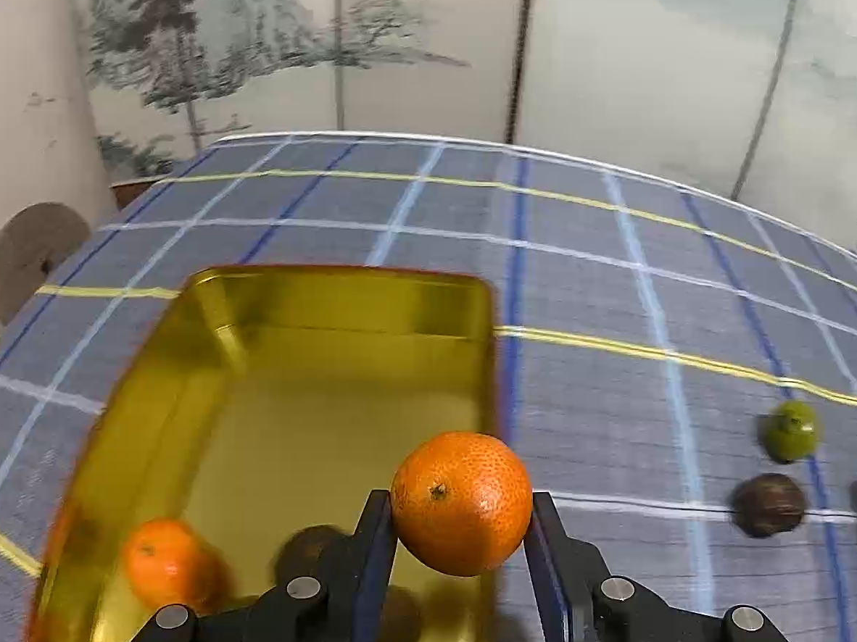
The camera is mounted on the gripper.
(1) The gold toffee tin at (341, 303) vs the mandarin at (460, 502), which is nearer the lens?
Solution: The mandarin.
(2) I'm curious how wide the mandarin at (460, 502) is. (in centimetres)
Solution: Around 3.5 cm.
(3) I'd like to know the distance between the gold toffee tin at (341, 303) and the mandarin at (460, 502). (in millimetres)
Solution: Around 177 mm.
